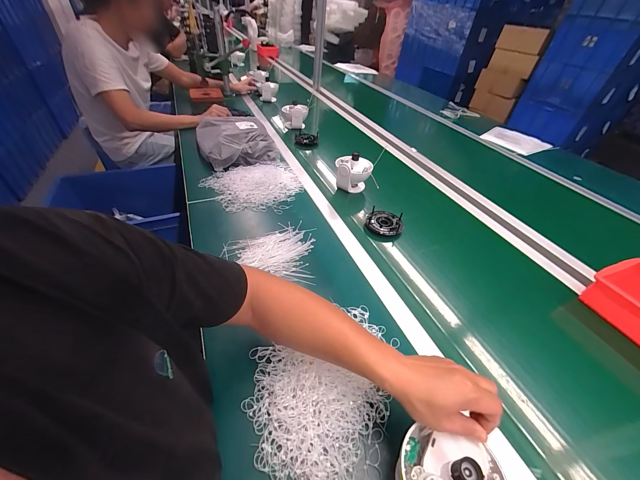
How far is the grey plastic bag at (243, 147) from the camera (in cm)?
100.0
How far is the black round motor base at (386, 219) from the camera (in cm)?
75.0
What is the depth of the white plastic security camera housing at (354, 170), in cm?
85.5
